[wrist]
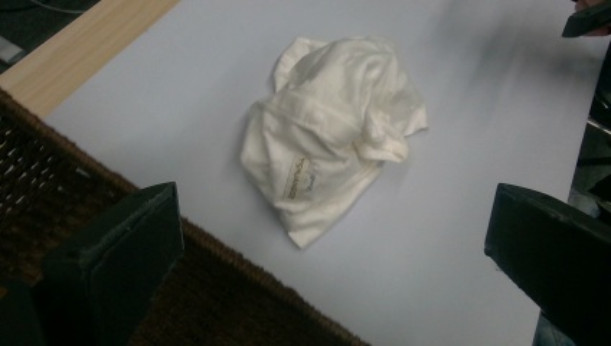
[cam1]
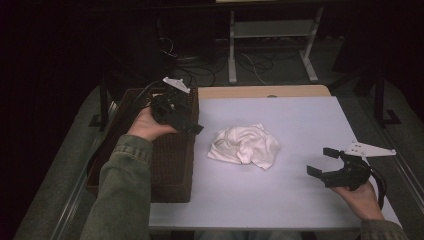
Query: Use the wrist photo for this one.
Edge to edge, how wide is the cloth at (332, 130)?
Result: 0.174 meters
